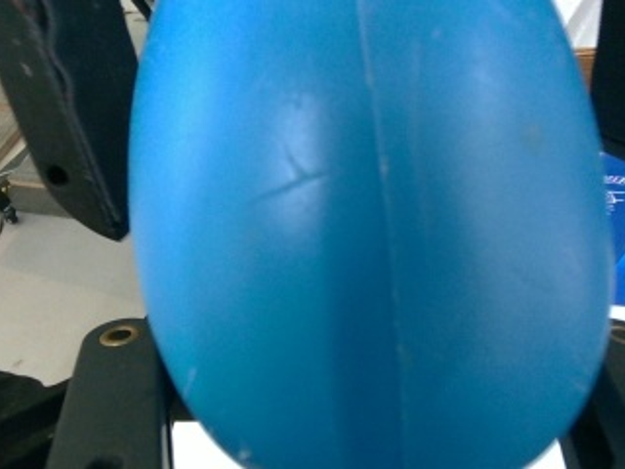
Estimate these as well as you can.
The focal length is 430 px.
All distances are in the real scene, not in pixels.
I'm wondering how far point (594,423) is from point (372,415).
Answer: 4.2 cm
Say which is more distant from the camera: point (125,268) or point (137,366).
Answer: point (125,268)
Point (381,47) vs point (594,423): is the first one farther from the camera?
Answer: nope
